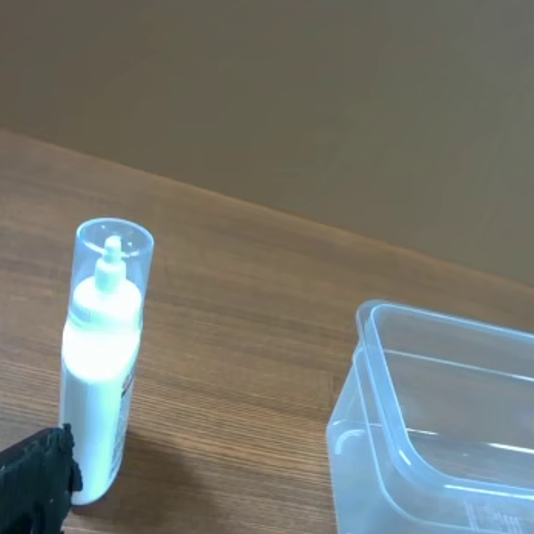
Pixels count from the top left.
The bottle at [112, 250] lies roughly 0.138 meters from the fingertips.
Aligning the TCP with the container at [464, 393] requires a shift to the right.
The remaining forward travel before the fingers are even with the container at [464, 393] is 0.205 meters.
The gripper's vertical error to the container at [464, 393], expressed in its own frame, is 0.152 meters down.
